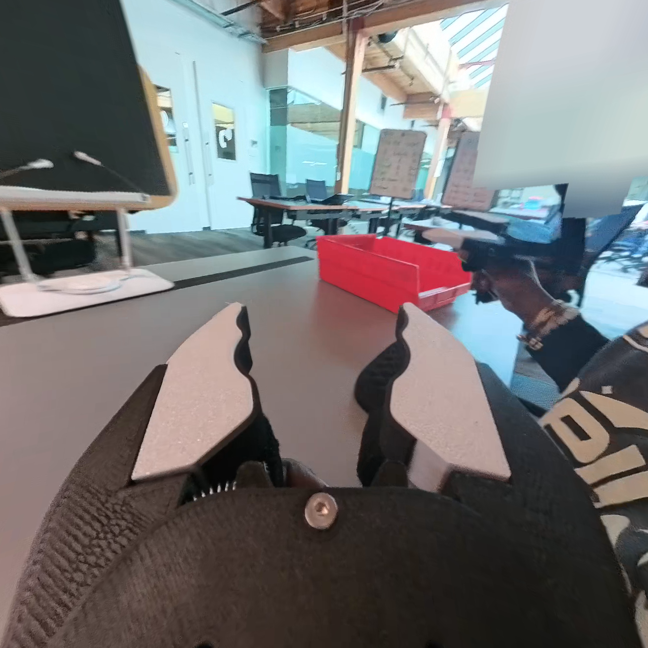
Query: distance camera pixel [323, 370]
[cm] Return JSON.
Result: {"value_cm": 34.3}
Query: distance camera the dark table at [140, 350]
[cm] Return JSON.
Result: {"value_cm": 34.4}
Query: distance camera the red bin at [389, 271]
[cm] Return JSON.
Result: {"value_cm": 50.2}
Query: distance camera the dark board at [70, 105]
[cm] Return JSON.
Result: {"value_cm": 40.2}
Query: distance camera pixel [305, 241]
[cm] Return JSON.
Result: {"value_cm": 482.8}
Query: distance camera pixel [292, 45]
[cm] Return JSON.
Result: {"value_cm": 439.7}
